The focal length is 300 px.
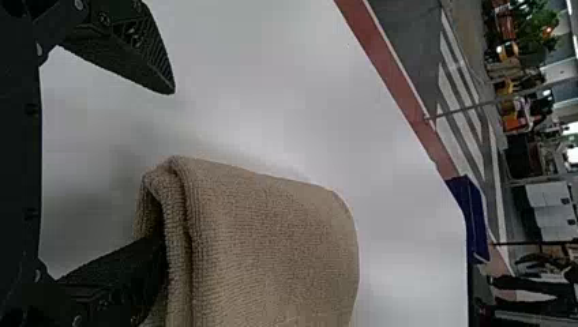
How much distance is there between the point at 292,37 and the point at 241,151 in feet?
0.562

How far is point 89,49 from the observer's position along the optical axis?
0.428ft

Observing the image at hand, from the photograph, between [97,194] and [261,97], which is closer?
[97,194]

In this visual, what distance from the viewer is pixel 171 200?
16.5cm

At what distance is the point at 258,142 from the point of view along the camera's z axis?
27.5cm

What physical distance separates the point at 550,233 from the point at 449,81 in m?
4.896

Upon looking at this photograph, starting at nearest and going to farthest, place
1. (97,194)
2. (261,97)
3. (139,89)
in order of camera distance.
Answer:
1. (97,194)
2. (139,89)
3. (261,97)

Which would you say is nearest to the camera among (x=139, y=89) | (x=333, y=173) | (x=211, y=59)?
(x=139, y=89)

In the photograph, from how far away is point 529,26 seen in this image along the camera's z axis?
25.265ft

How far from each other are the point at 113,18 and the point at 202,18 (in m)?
0.145

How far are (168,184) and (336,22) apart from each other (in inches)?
14.77

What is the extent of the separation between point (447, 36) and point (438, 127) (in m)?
2.501

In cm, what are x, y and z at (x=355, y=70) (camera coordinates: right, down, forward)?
(10.1, -14.1, 45.1)

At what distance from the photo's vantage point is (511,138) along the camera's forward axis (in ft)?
23.921

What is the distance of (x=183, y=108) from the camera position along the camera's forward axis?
22.5cm

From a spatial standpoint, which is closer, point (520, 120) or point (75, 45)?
point (75, 45)

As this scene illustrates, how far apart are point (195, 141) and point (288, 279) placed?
124mm

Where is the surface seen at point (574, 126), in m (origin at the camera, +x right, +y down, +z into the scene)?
(6.460, -0.821, 6.624)

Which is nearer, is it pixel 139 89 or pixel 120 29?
pixel 120 29

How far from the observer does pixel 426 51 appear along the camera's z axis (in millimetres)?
4019

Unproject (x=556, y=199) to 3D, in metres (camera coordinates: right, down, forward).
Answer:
(6.132, 0.858, 6.695)

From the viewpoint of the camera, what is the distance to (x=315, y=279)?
9.20 inches

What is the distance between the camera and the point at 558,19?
7.403m
